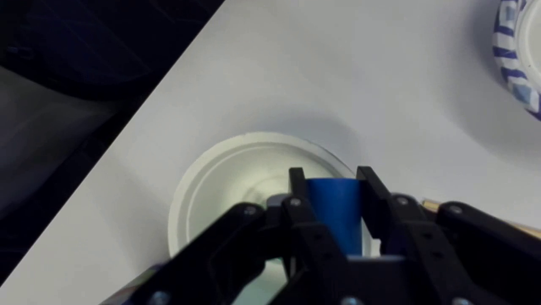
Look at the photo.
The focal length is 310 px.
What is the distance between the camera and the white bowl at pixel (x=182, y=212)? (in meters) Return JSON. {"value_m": 0.227}
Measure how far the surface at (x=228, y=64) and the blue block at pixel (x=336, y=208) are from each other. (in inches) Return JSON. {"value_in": 7.3}
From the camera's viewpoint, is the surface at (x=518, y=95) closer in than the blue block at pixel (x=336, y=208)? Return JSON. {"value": false}
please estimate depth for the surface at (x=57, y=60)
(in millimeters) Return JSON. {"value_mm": 1297}
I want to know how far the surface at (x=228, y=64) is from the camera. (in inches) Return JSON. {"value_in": 11.1}
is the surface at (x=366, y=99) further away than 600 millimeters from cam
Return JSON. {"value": false}
